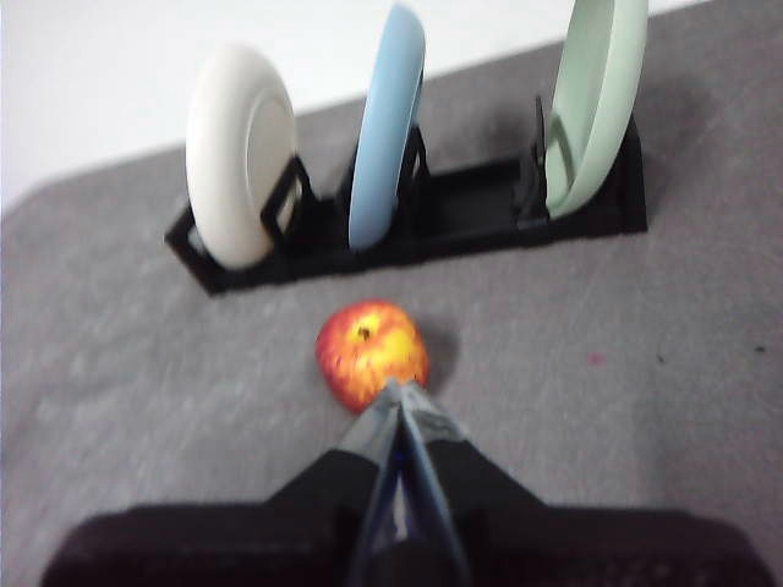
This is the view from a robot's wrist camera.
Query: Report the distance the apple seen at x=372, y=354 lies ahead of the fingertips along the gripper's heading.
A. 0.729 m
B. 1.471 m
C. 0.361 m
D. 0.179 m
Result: D
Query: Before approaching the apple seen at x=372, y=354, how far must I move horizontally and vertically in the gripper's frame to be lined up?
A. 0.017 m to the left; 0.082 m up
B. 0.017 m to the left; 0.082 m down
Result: B
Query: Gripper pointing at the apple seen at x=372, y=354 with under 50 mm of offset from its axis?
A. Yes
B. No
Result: B
